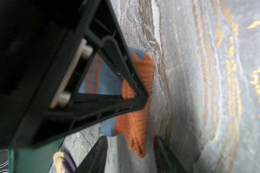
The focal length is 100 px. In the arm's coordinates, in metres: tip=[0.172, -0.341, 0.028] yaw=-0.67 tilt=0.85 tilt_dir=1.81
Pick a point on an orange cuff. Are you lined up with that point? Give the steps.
Orange cuff: at (139, 118)
Going straight down, the gripper lands at: (130, 144)
Offset right in the image ≈ 0.007 m
Offset up in the image ≈ 0.022 m
Image right, in the arm's axes = (cos(yaw), sin(yaw)) = (cos(-0.67), sin(-0.67)) = (0.784, -0.621)
Image up, in the arm's axes = (-sin(yaw), cos(yaw)) = (0.621, 0.784)
Move = offset right × image right + offset up × image up = 0.007 × (0.784, -0.621) + 0.022 × (0.621, 0.784) = (0.019, 0.013) m
Target = tip + move = (0.172, -0.341) + (0.019, 0.013) = (0.191, -0.328) m
Distance to move = √(0.019² + 0.013²) = 0.023 m
Lined up (within 0.02 m)? 0.023 ≥ 0.02, so no
